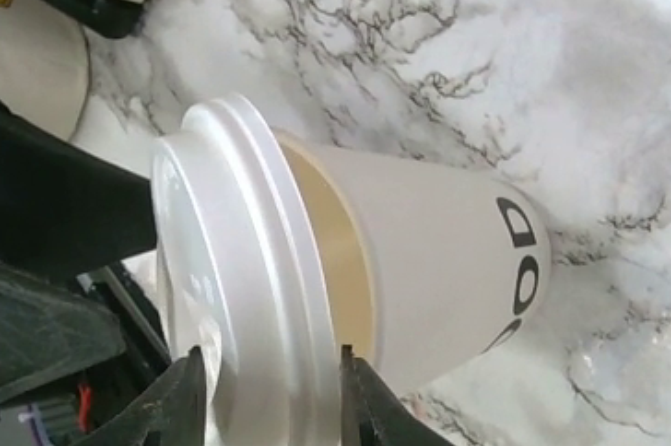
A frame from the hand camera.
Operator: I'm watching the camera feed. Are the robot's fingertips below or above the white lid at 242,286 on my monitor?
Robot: In the image, the robot's fingertips are below the white lid at 242,286.
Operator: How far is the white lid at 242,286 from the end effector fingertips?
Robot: It measures 0.7 inches.
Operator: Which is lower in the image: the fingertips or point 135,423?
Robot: Point 135,423 is lower in the image.
